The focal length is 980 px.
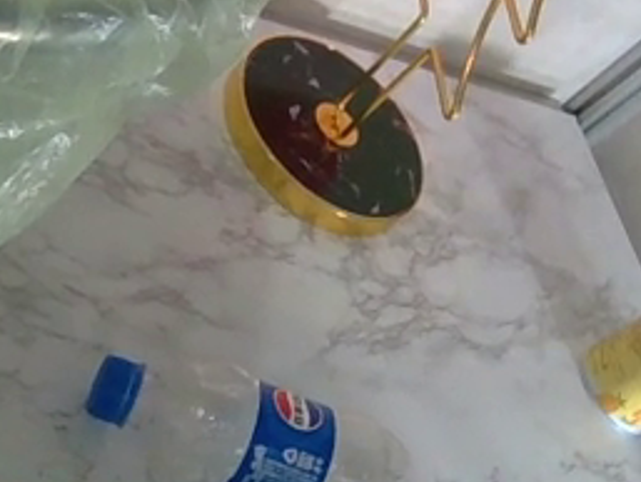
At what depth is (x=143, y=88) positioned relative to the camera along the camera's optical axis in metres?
0.203

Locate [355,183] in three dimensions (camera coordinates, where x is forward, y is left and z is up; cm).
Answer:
(64.9, -2.2, 3.8)

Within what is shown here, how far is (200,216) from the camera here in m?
0.577

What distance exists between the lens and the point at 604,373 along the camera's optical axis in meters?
0.715

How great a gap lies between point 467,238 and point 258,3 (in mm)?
528

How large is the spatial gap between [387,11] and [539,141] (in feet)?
0.613

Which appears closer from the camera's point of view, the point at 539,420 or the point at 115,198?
the point at 115,198

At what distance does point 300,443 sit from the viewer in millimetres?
455

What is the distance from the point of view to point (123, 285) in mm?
514

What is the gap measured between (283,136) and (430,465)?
223 mm

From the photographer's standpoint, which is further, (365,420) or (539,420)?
(539,420)

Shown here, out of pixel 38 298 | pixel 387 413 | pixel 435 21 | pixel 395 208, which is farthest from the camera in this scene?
pixel 435 21

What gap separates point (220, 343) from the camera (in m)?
0.535

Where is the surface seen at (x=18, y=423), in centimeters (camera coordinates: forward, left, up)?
(43.7, 13.8, -8.3)

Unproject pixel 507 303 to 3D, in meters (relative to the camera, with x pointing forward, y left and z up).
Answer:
(0.717, -0.133, -0.045)

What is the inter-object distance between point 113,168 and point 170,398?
15.0 cm

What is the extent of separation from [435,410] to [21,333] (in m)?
0.268

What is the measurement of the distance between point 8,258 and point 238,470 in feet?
0.511

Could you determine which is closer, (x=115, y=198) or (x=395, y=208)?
(x=115, y=198)

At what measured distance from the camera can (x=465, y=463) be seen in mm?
602

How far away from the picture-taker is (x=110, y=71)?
0.186 meters

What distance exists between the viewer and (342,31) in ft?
2.577

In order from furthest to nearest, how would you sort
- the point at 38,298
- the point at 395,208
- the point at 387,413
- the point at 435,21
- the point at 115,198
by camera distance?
the point at 435,21 > the point at 395,208 > the point at 387,413 > the point at 115,198 > the point at 38,298
